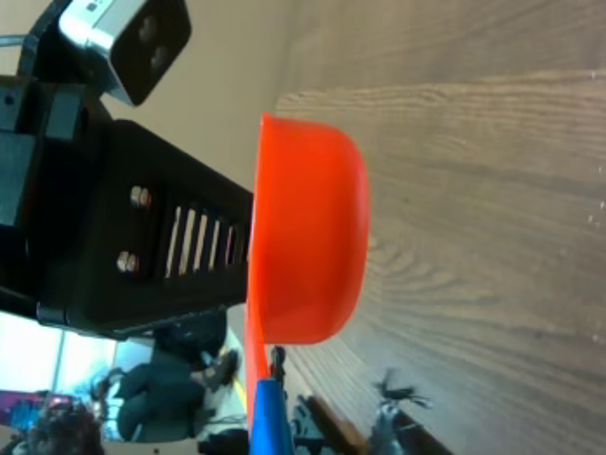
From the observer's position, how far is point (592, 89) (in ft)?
1.264

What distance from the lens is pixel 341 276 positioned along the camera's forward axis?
0.137 meters

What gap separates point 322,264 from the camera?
0.134 metres

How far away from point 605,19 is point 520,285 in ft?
0.596

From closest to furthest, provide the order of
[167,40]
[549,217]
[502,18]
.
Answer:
[167,40] → [549,217] → [502,18]

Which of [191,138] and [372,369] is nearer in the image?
[372,369]

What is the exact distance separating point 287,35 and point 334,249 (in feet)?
2.951

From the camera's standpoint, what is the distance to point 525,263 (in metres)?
0.410

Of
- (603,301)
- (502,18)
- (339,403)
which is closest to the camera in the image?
(603,301)

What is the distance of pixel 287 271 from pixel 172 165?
6.5cm

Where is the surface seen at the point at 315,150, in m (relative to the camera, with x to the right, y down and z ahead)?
(0.003, -0.019, 0.140)

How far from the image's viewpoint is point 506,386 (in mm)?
405

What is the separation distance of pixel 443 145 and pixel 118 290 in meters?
0.410

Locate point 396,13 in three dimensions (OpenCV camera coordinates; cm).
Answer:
(10.2, -23.9, 64.3)

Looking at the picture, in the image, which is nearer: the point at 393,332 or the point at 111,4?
the point at 111,4

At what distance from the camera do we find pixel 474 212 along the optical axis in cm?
46.6

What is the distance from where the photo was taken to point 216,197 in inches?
7.12

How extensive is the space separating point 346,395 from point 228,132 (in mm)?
536

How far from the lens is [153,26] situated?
0.195 metres

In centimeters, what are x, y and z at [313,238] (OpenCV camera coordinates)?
(0.2, 0.3, 13.2)

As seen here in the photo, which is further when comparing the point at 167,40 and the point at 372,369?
the point at 372,369

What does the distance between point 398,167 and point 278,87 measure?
462 millimetres

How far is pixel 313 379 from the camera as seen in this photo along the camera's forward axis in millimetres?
666
